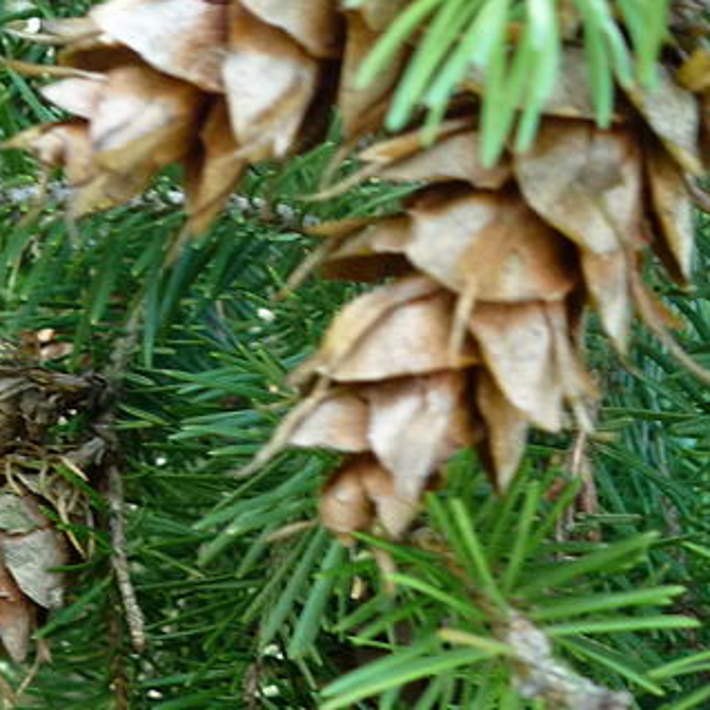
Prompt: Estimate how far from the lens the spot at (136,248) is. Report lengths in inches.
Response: Its depth is about 11.5 inches.

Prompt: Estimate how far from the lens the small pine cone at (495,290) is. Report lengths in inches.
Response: Its depth is about 8.2 inches.

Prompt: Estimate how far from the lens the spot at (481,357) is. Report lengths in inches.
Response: Its depth is about 8.3 inches.

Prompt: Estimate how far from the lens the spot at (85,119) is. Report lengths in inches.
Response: Its depth is about 8.6 inches.

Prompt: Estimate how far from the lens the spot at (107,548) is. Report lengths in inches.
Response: Its depth is about 12.2 inches.

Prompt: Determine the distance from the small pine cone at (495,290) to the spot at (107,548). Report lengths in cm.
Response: 12.5 centimetres or so.

